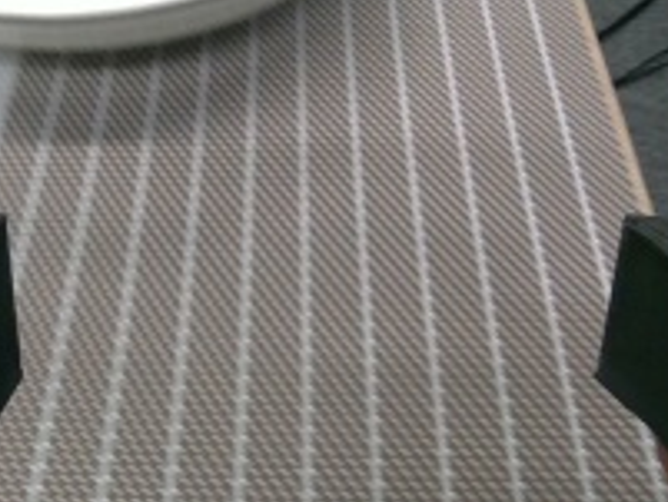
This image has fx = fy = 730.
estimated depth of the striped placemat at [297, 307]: 15.5 centimetres
